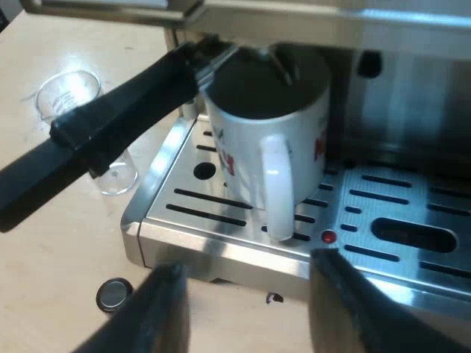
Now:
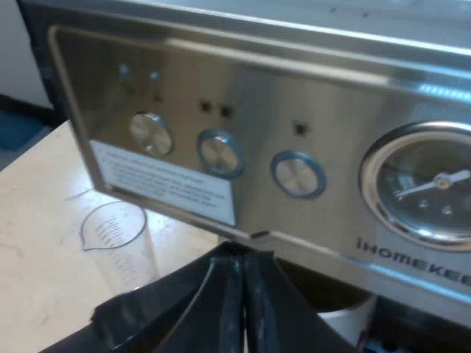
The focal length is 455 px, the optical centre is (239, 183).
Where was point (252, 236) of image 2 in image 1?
[186, 14]
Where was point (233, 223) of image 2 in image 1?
[165, 4]
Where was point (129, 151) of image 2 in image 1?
out of view
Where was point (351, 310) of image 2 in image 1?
[302, 112]
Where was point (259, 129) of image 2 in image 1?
out of view
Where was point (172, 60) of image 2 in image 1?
out of view
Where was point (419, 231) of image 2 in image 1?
out of view
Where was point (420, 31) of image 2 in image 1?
out of view
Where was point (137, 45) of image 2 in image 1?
out of view
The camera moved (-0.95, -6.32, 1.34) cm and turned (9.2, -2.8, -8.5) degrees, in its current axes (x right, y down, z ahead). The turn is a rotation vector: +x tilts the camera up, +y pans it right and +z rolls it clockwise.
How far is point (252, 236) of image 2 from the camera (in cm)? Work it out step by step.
Same point in image 1: (186, 14)
Lens distortion: small
Corrected for the turn = (186, 14) rotated by (-9.2, 2.8, 8.5) degrees = (229, 89)
Shift in y = 89 - 236 = -147 px
Pixels from centre = 89 - 183 = -94 px
Depth = (focal length × move down - pixels from centre × move ahead) / shift = (455 × (-6.32) - (-94) × 1.34) / (-147) = (-2875.6 - (-125.96)) / (-147) = -2749.64 / (-147) = 18.7 cm
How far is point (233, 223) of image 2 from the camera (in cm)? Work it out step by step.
Same point in image 1: (165, 4)
Lens distortion: small
Corrected for the turn = (165, 4) rotated by (-9.2, 2.8, 8.5) degrees = (211, 78)
Shift in y = 78 - 223 = -145 px
Pixels from centre = 78 - 183 = -105 px
Depth = (focal length × move down - pixels from centre × move ahead) / shift = (455 × (-6.32) - (-105) × 1.34) / (-145) = (-2875.6 - (-140.7)) / (-145) = -2734.9 / (-145) = 18.9 cm
